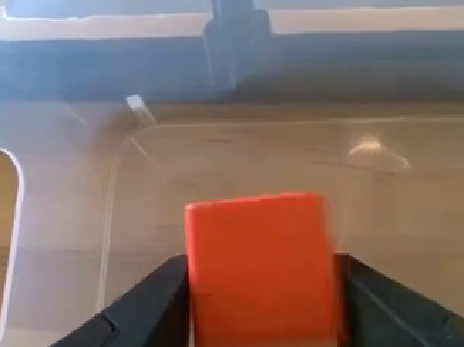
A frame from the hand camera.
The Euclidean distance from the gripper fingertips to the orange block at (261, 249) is 0.6 in.
